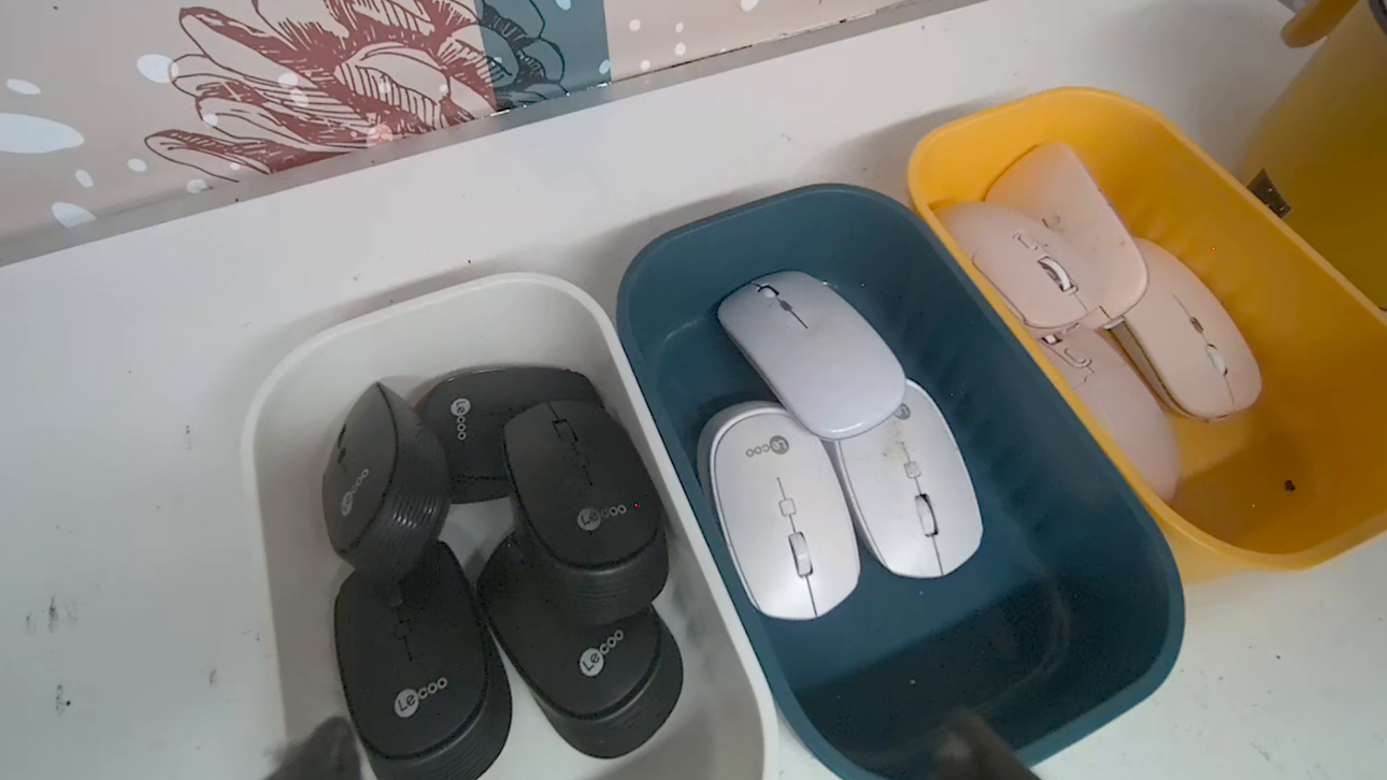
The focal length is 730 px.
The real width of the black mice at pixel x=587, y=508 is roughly 0.06 m.
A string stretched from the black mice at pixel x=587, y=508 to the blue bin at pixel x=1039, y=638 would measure 0.21 m.
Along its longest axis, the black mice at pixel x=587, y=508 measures 0.09 m.
